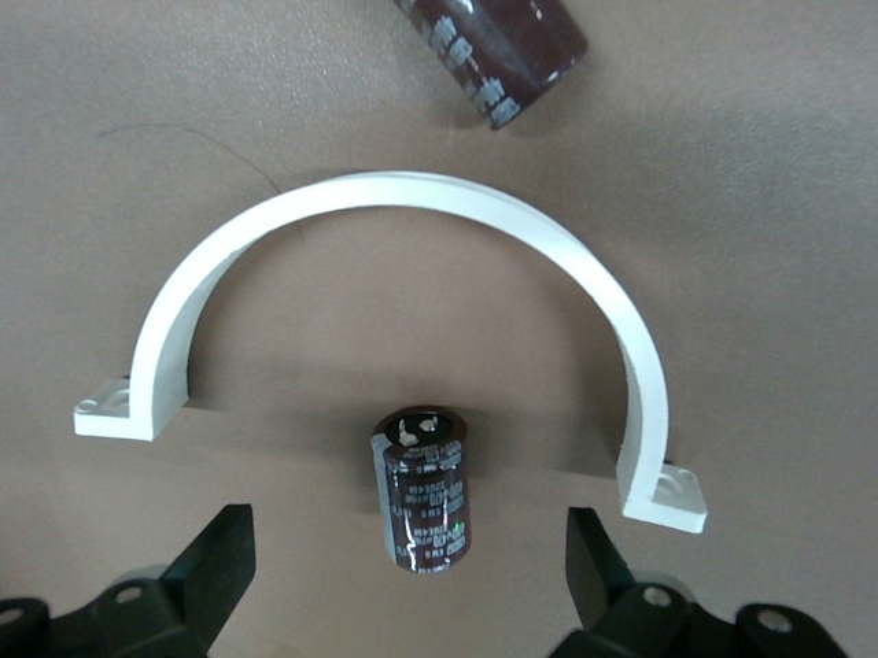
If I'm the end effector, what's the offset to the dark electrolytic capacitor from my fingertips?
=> Right 0.5 centimeters, up 1.2 centimeters and back 0.2 centimeters
